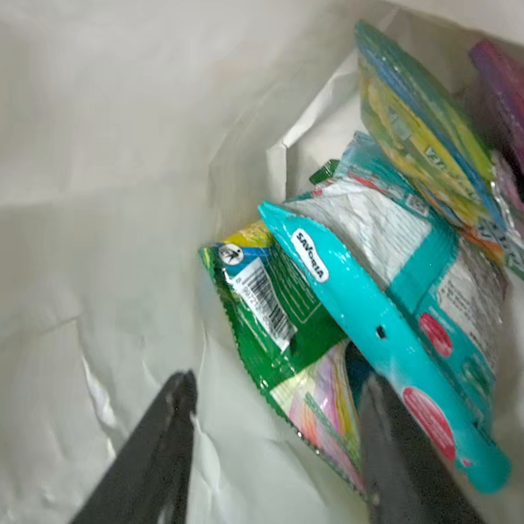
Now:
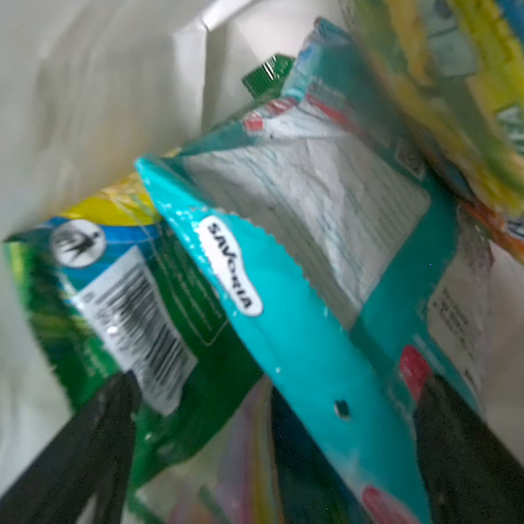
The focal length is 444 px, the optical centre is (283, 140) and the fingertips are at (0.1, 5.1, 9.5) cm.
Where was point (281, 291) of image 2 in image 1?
[338, 263]
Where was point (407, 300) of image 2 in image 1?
[422, 284]
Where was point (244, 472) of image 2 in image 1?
[331, 388]
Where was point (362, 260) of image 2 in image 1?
[387, 258]
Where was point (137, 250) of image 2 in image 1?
[260, 259]
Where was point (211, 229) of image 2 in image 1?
[298, 237]
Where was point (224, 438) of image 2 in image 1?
[317, 367]
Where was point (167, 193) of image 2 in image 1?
[274, 220]
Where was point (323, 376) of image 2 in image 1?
[367, 314]
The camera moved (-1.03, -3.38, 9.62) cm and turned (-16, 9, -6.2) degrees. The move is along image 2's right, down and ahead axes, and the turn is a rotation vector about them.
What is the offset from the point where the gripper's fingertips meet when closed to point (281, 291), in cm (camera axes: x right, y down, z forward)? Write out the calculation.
In image 1: (338, 263)
Lens distortion: small
Corrected for the turn = (338, 263) rotated by (16, -9, 6.2) degrees = (260, 137)
Parallax in y = 137 − 291 = -154 px
Pixels from centre = 137 − 140 = -3 px
Depth = (focal length × move down − pixels from centre × move ahead) / parallax = (444 × (-3.38) − (-3) × 9.62) / (-154) = (-1500.72 − (-28.86)) / (-154) = -1471.86 / (-154) = 9.6 cm
Right of the camera ≈ 0.0 cm
Down from the camera ≈ 3.0 cm
Offset = (right, down, depth) − fingertips = (0.0, 3.0, 9.6) − (0.1, 5.1, 9.5) = (-0.1, -2.1, 0.1) cm
Between the fingers? no
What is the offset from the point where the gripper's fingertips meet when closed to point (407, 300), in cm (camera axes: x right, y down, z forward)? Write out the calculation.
In image 1: (422, 284)
Lens distortion: small
Corrected for the turn = (422, 284) rotated by (16, -9, 6.2) degrees = (335, 162)
Parallax in y = 162 − 300 = -138 px
Pixels from centre = 162 − 140 = 22 px
Depth = (focal length × move down − pixels from centre × move ahead) / parallax = (444 × (-3.38) − 22 × 9.62) / (-138) = (-1500.72 − 211.64) / (-138) = -1712.36 / (-138) = 12.4 cm
Right of the camera ≈ 3.5 cm
Down from the camera ≈ 4.2 cm
Offset = (right, down, depth) − fingertips = (3.5, 4.2, 12.4) − (0.1, 5.1, 9.5) = (3.4, -0.9, 2.9) cm
Between the fingers? no
